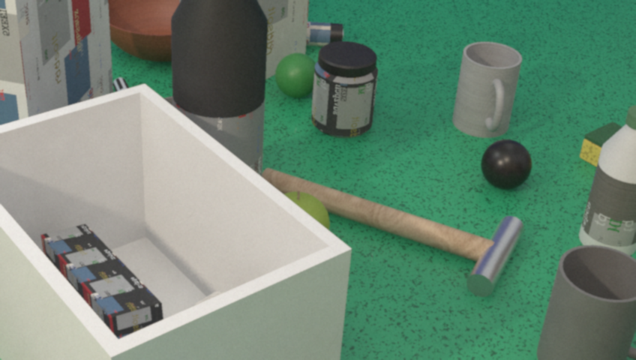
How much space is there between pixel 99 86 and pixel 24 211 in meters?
0.261

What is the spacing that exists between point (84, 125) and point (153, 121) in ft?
0.203

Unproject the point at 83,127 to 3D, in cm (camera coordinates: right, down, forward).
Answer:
(-21.0, -4.7, 89.1)

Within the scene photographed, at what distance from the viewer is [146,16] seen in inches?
54.85

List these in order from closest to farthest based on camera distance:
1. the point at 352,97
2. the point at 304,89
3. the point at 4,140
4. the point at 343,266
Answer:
the point at 343,266 → the point at 4,140 → the point at 352,97 → the point at 304,89

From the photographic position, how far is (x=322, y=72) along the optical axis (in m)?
1.159

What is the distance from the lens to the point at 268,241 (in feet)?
2.654

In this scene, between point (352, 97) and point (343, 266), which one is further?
point (352, 97)

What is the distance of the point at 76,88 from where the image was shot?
1.056m

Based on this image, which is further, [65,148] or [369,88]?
[369,88]

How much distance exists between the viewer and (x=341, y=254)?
2.405 ft

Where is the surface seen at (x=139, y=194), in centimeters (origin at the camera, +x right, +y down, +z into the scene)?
(-17.5, 1.4, 97.2)

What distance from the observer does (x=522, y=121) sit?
1.258 m

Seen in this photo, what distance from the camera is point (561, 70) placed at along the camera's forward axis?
1.384 metres

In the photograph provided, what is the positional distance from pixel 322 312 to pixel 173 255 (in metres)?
0.258

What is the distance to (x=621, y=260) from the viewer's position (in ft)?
2.856

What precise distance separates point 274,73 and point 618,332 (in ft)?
2.080
